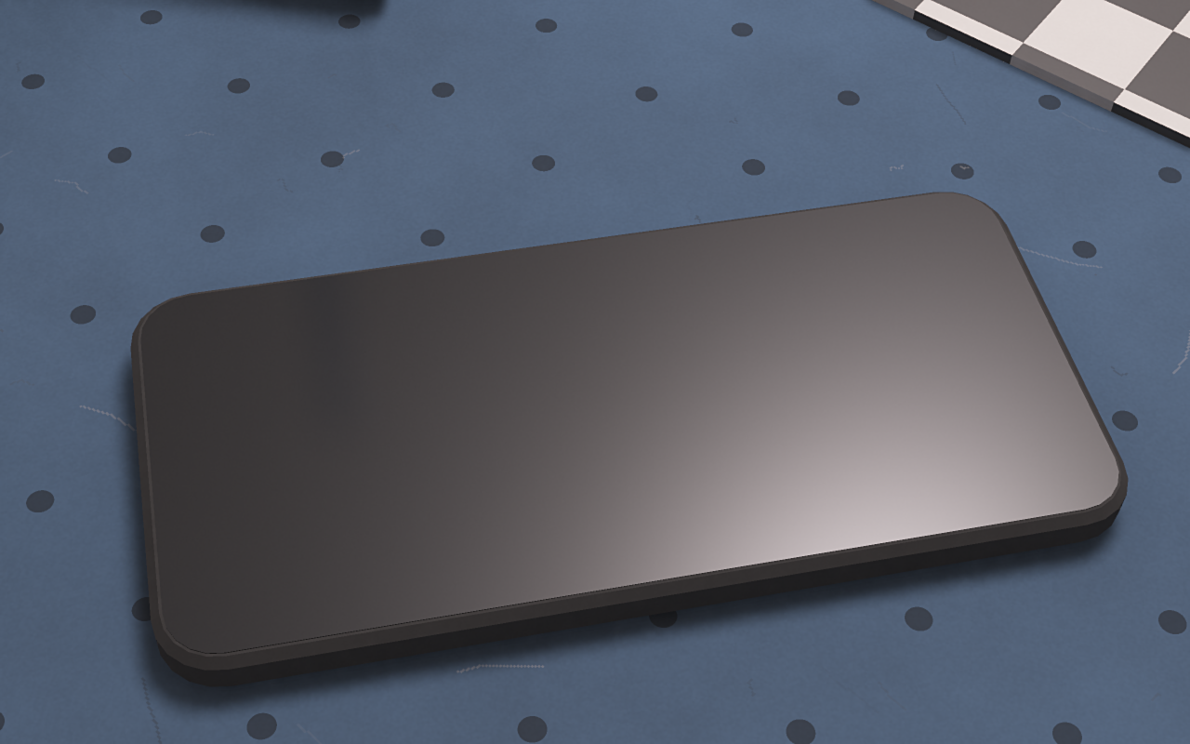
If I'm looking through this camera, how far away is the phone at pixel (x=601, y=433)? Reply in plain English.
Measured from the camera, the phone at pixel (x=601, y=433) is 0.308 m away.
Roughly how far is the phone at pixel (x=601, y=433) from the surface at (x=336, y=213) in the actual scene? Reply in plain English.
The Euclidean distance from the phone at pixel (x=601, y=433) to the surface at (x=336, y=213) measures 0.077 m.
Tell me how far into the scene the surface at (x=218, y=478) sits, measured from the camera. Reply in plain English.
From where the picture was taken, the surface at (x=218, y=478) is about 0.300 m away.
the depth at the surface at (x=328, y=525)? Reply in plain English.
The surface at (x=328, y=525) appears at a camera distance of 0.295 m.
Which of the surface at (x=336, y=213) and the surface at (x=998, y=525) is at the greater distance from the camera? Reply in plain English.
Of the pair the surface at (x=336, y=213) and the surface at (x=998, y=525), the one farther out is the surface at (x=336, y=213).
